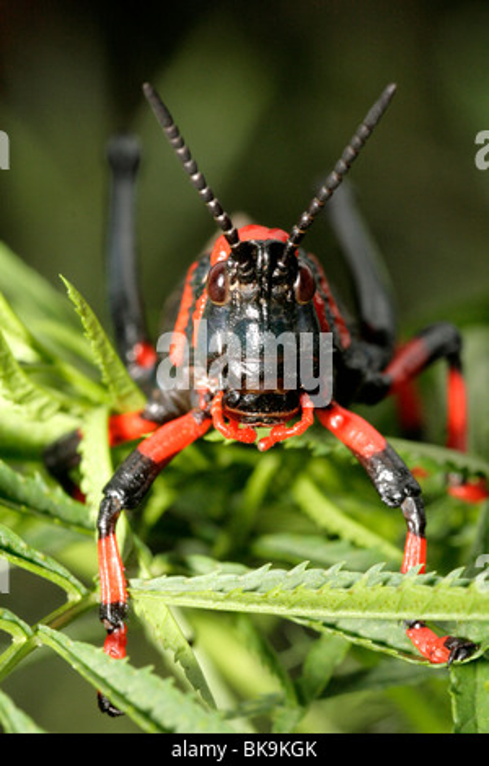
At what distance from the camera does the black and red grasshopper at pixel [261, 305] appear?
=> The black and red grasshopper at pixel [261, 305] sits 0.095 meters from the camera.
